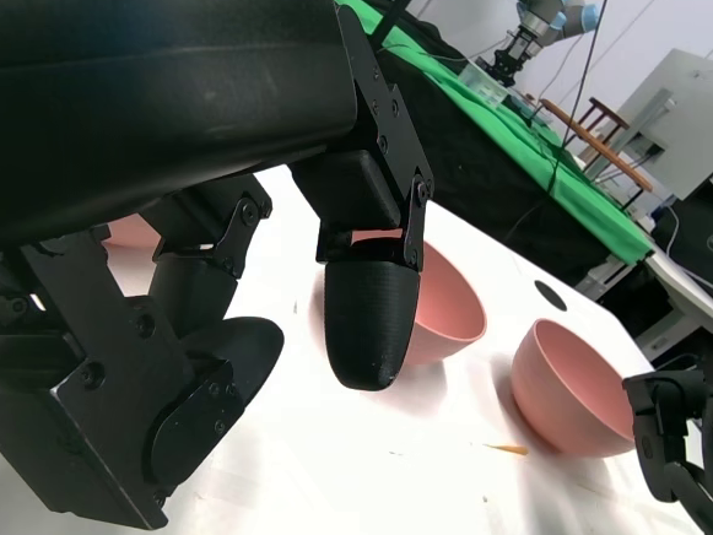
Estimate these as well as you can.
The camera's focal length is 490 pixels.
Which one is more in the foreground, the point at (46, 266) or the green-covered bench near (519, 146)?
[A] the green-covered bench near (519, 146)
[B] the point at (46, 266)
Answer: B
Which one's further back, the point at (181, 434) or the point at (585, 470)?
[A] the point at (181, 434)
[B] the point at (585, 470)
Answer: B
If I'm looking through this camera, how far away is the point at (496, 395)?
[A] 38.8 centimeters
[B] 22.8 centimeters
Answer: A
